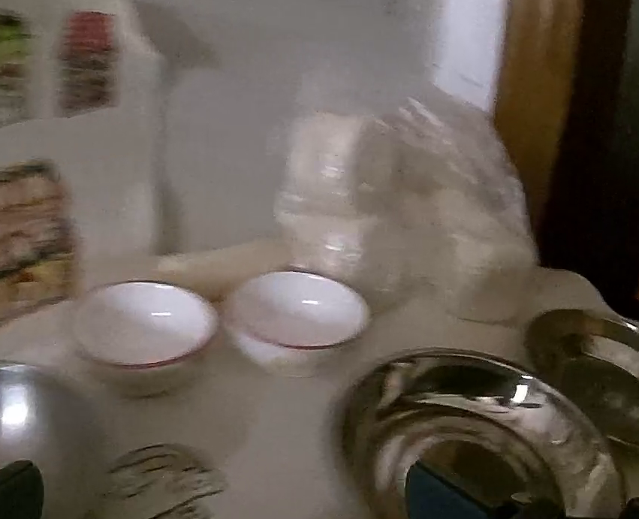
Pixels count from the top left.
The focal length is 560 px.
[request] Where along the depth axis is the small steel plate at (x=620, y=380), counting from the camera?
1: 8 inches 2: 4 inches 3: 15 inches 4: 2 inches
[reply] 3
[request] Estimate the real-world distance between the large steel plate at (x=481, y=436) and the spot at pixel (x=20, y=241).
1: 23 inches 2: 11 inches
[reply] 2
[request] What depth does the camera see the large steel plate at (x=481, y=436) at?
1: 18 inches 2: 12 inches
[reply] 2
[request] Guess how far the spot at pixel (x=333, y=284) is from the lens.
1: 15 inches 2: 32 inches 3: 69 inches
[reply] 1
